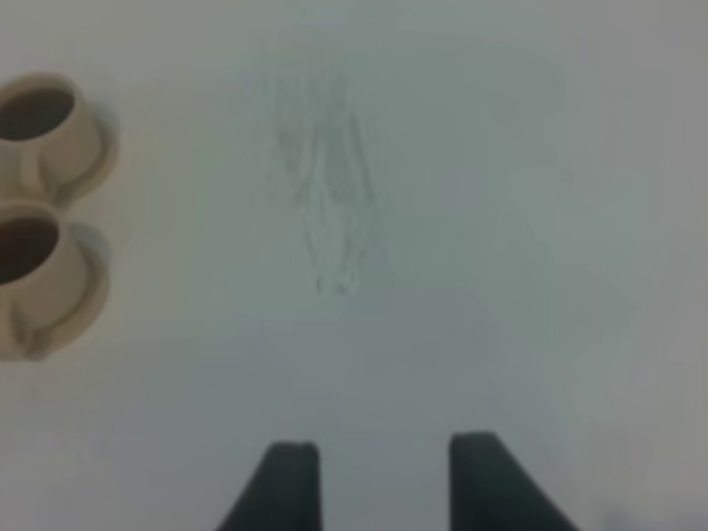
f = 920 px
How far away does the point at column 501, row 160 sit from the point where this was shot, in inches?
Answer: 19.2 in
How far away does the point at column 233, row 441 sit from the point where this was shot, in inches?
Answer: 15.6 in
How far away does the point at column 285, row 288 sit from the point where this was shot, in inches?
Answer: 17.5 in
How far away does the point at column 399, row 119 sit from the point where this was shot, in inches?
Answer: 20.2 in
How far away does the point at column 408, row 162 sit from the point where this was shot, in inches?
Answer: 19.3 in
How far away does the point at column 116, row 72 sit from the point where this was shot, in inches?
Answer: 21.9 in
